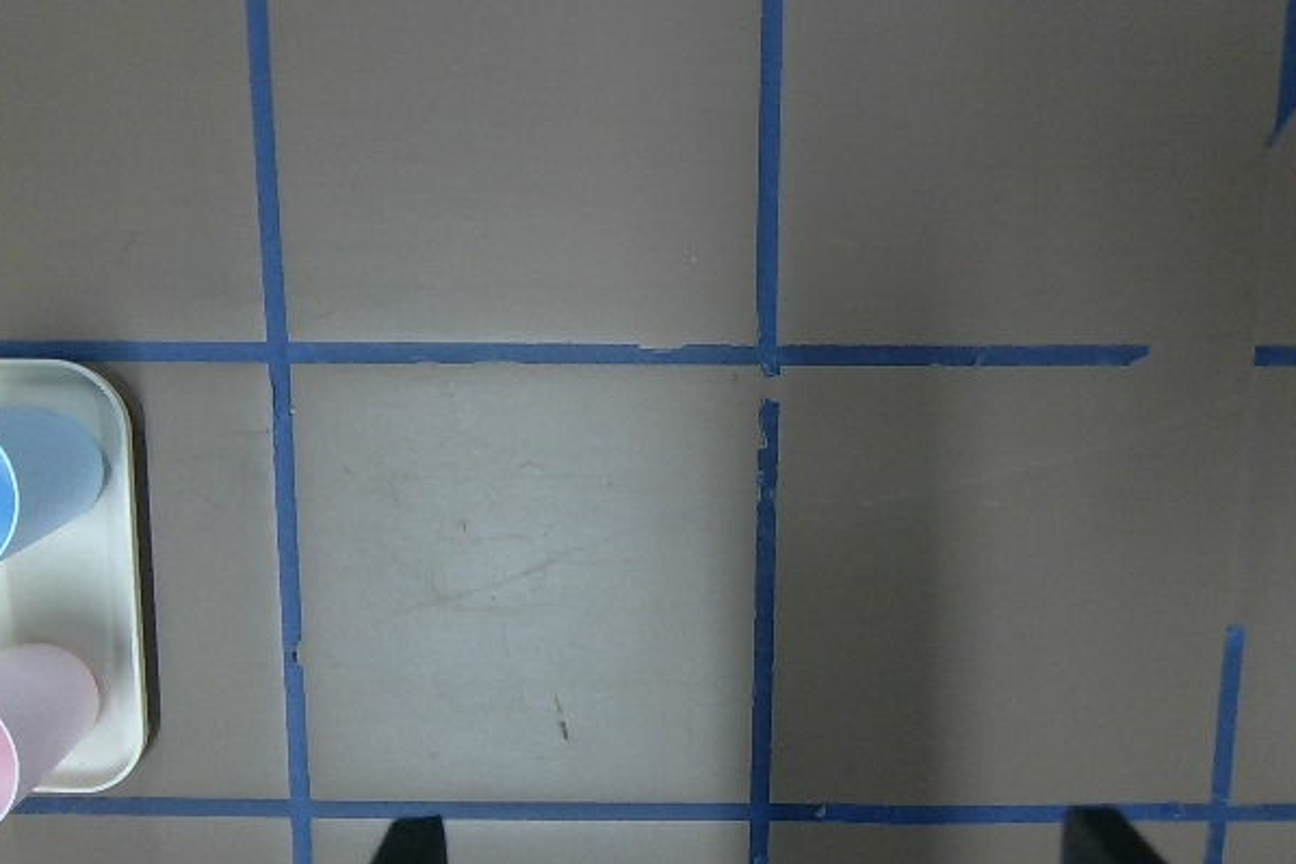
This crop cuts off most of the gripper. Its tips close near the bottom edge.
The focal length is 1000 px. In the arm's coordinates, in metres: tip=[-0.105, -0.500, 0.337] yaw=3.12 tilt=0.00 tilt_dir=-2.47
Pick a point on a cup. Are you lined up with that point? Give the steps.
Cup: at (37, 700)
Spot straight below the gripper: (698, 510)
Error right in the picture ≈ -0.308 m
Error up in the picture ≈ -0.075 m
Picture right, in the arm's axes = (cos(yaw), sin(yaw)) = (cos(3.12), sin(3.12)) = (-1.000, 0.022)
Picture up, in the arm's axes = (-sin(yaw), cos(yaw)) = (-0.022, -1.000)
Move = error right × picture right + error up × picture up = -0.308 × (-1.000, 0.022) + (-0.075) × (-0.022, -1.000) = (0.310, 0.068) m
New position = tip + move = (-0.105, -0.500) + (0.310, 0.068) = (0.205, -0.432) m
Distance to move = √(0.310² + 0.068²) = 0.317 m
Lined up (within 0.02 m)? 0.317 ≥ 0.02, so no
